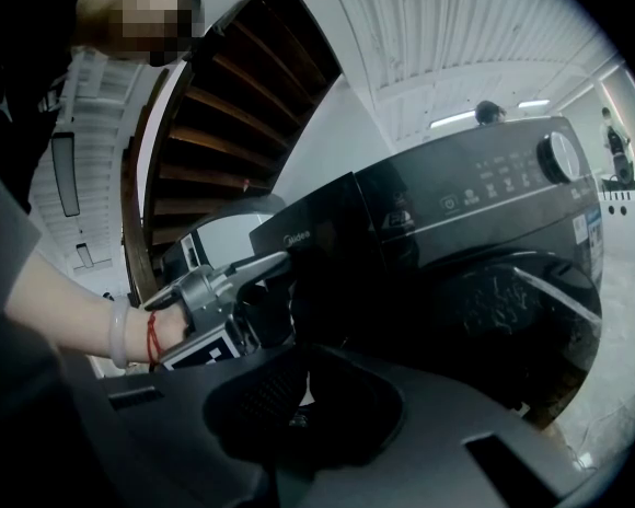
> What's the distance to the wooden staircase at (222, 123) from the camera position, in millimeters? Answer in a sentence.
The wooden staircase at (222, 123) sits 971 mm from the camera.
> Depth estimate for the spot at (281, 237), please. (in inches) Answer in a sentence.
The spot at (281, 237) lies at roughly 9.8 in from the camera.
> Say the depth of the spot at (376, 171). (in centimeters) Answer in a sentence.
The range from the camera to the spot at (376, 171) is 17.8 cm.
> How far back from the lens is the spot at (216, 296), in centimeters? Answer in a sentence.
Looking through the camera, the spot at (216, 296) is about 15.6 cm away.
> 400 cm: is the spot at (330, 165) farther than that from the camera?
No.
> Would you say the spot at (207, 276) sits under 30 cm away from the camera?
Yes.
